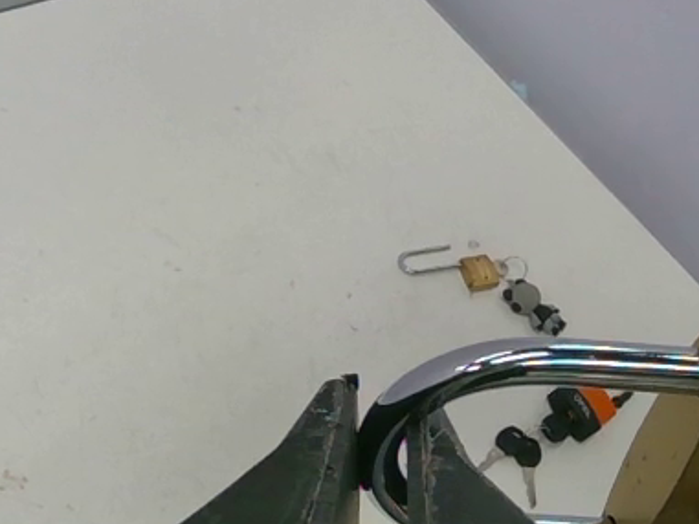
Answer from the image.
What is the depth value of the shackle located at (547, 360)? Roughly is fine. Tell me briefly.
Measured from the camera, the shackle located at (547, 360) is 12 cm away.
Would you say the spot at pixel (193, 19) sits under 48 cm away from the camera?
No
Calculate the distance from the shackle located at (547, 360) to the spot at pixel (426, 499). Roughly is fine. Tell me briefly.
Between the shackle located at (547, 360) and the spot at pixel (426, 499), the distance is 4 cm.
